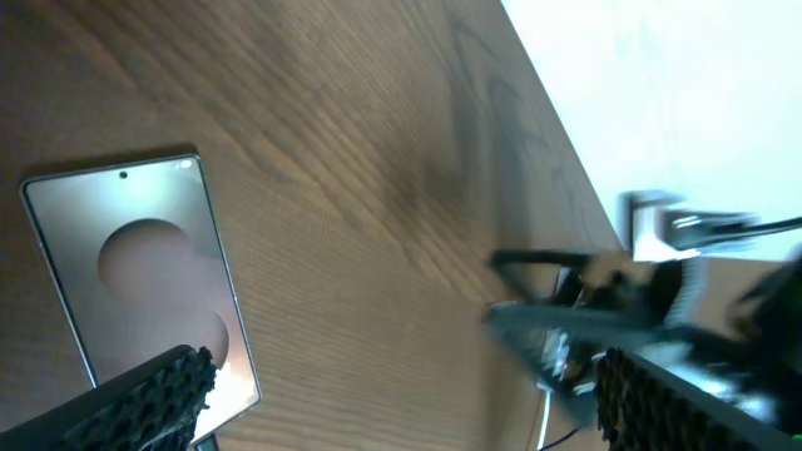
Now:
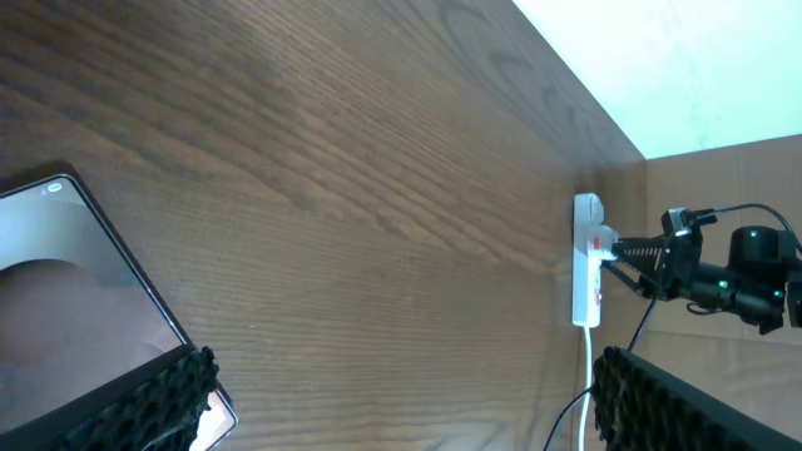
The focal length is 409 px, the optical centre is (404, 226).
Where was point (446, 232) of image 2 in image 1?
[453, 275]
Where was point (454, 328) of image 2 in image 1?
[440, 363]
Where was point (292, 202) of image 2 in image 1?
[344, 219]
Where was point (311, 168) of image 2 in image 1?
[364, 193]
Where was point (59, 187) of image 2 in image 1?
[189, 164]
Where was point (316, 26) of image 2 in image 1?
[395, 77]
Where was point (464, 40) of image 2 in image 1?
[501, 114]
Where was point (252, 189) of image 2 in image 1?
[317, 200]
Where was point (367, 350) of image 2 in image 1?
[370, 363]
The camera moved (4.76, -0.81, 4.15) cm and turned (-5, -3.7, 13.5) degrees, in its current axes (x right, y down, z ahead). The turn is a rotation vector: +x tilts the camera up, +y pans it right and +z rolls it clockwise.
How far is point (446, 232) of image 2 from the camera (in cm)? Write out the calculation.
Same point in image 1: (453, 275)
Lens distortion: small
With the camera's turn undone = (453, 275) rotated by (5, 3.7, -13.5) degrees = (485, 224)
Disparity in x = 485 − 446 = 39 px
Pixels from centre = 485 − 404 = 81 px
Depth = (focal length × move right − pixels from centre × move ahead) ÷ disparity = (409 × 4.76 − 81 × 4.15) ÷ 39 = (1946.84 − 336.15) ÷ 39 = 1610.69 ÷ 39 = 41.3 cm
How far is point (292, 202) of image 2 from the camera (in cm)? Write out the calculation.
Same point in image 1: (344, 219)
Lens distortion: small
With the camera's turn undone = (344, 219) rotated by (5, 3.7, -13.5) degrees = (366, 195)
Disparity in x = 366 − 292 = 74 px
Pixels from centre = 366 − 404 = -38 px
Depth = (focal length × move right − pixels from centre × move ahead) ÷ disparity = (409 × 4.76 − (-38) × 4.15) ÷ 74 = (1946.84 − (-157.7)) ÷ 74 = 2104.54 ÷ 74 = 28.4 cm
